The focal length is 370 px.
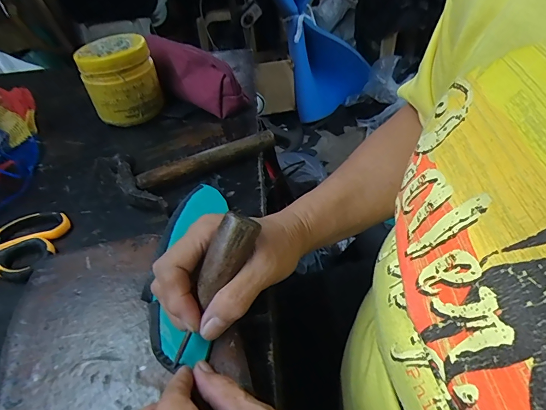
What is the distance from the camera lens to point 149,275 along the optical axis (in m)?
0.313

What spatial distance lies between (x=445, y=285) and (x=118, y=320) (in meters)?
0.237

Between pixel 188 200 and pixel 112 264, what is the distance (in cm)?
9.6

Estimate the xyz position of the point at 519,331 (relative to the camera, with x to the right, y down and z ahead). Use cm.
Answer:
(9.3, 4.8, 13.8)

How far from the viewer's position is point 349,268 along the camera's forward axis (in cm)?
45.8

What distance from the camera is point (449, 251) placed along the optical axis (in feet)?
0.596

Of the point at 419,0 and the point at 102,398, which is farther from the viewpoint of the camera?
the point at 419,0

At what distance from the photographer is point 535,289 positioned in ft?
0.455

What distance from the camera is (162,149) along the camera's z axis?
0.478 metres

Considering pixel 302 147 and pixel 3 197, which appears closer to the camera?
pixel 3 197

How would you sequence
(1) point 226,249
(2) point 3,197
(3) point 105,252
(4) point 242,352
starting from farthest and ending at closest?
(2) point 3,197
(3) point 105,252
(4) point 242,352
(1) point 226,249

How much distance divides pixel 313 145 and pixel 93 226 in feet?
4.478

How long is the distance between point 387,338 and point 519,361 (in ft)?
0.359

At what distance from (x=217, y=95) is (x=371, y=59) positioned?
1.414m

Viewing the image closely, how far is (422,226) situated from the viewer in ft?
0.679

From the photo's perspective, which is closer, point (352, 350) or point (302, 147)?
point (352, 350)

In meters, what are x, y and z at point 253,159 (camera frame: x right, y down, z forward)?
(-0.024, -0.055, 0.445)

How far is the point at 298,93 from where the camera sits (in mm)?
1694

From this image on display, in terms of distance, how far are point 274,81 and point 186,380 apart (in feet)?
5.045

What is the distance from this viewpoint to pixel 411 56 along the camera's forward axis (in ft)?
5.385

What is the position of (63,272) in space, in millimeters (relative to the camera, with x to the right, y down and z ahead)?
(-186, 60, 325)

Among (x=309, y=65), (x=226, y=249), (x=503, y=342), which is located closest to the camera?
(x=503, y=342)

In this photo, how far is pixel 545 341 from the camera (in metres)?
0.130
